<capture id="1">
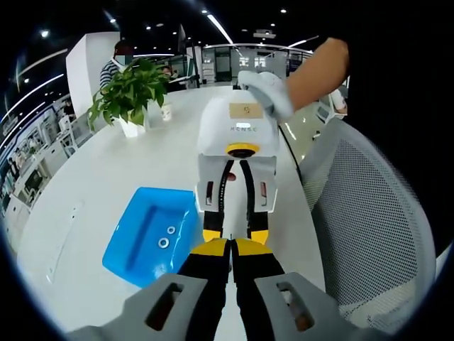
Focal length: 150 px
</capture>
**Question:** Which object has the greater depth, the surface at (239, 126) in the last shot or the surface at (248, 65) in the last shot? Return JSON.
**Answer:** {"value": "surface at (248, 65) in the last shot"}

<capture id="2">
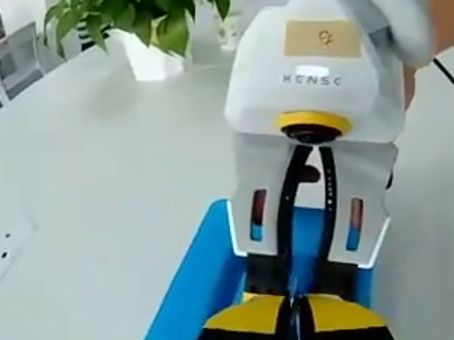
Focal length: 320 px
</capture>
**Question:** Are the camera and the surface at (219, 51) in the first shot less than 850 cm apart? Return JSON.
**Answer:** {"value": true}

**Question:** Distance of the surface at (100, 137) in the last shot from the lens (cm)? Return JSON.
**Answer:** {"value_cm": 48.8}

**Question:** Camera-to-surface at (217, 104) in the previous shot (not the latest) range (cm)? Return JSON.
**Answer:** {"value_cm": 11.4}

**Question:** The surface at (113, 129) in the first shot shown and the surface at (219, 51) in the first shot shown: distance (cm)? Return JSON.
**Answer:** {"value_cm": 573.7}

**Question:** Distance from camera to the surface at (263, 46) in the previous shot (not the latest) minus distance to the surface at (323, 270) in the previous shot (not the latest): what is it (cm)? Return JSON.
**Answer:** {"value_cm": 395.5}

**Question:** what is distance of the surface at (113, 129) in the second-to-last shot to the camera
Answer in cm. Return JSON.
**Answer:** {"value_cm": 72.0}

